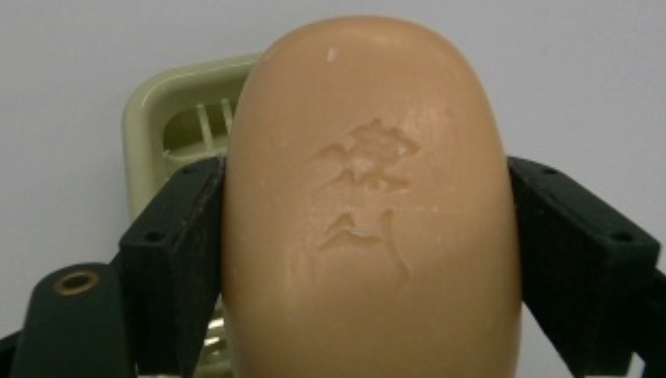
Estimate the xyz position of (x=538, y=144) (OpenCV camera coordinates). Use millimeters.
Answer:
(83, -18, 192)

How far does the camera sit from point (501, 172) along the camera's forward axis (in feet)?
0.29

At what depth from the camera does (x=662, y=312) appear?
0.220 feet

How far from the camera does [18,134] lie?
0.574 ft

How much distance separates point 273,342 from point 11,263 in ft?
0.42

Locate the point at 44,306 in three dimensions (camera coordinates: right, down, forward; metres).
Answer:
(-0.038, 0.016, 0.061)

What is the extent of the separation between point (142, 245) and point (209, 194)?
0.02 metres

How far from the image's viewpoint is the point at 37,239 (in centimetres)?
16.0

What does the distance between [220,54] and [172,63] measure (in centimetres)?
2.0

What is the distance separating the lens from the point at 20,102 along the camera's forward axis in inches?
7.12

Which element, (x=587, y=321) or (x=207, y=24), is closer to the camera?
(x=587, y=321)

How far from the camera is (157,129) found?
0.503ft

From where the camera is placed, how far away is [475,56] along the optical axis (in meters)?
0.21

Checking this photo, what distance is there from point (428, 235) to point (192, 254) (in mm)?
38

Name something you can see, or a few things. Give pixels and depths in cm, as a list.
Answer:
- dish [170, 121]: 16.0 cm

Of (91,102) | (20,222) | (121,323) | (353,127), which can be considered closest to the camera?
(121,323)

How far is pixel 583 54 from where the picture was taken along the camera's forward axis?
21.4 centimetres

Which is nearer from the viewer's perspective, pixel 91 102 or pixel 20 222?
pixel 20 222
